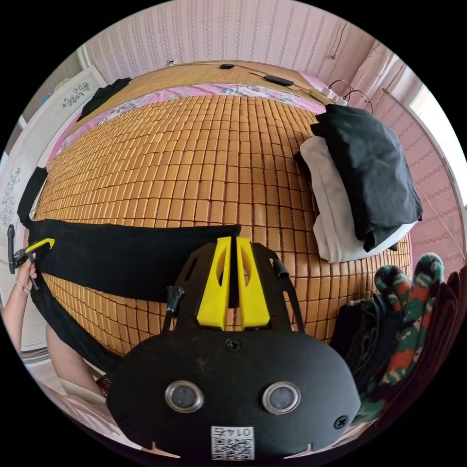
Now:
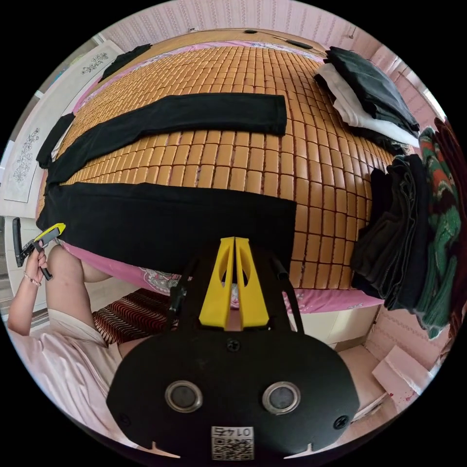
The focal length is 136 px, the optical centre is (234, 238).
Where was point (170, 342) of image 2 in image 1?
on the gripper
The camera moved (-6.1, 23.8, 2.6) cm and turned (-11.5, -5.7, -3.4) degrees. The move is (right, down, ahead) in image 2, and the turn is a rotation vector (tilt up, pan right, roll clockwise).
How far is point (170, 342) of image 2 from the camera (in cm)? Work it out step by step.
Match in image 1: it moves with the camera, so can't triangulate
Depth ≈ 4.3 cm
